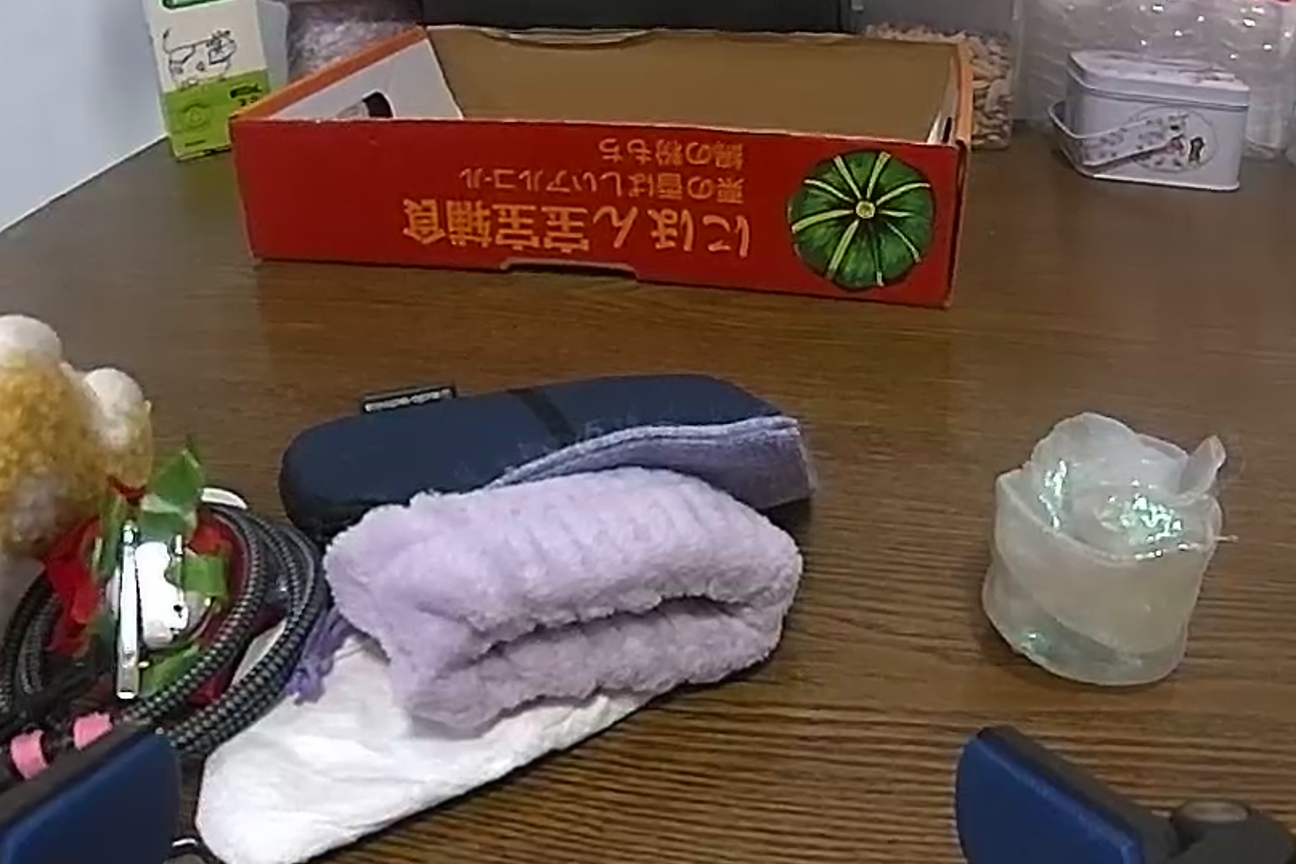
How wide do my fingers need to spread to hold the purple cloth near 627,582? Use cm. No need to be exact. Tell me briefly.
To fit around the purple cloth near 627,582, the fingers should spread 5 centimetres.
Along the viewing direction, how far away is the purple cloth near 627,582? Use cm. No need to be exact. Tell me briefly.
In this image, the depth of the purple cloth near 627,582 is roughly 25 centimetres.
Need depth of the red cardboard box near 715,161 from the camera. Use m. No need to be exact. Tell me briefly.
The range from the camera to the red cardboard box near 715,161 is 0.46 metres.
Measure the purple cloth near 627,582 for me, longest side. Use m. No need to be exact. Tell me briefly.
Lengthwise, the purple cloth near 627,582 comes in at around 0.10 metres.
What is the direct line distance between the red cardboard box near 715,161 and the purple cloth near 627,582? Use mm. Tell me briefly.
The red cardboard box near 715,161 and the purple cloth near 627,582 are 260 millimetres apart.
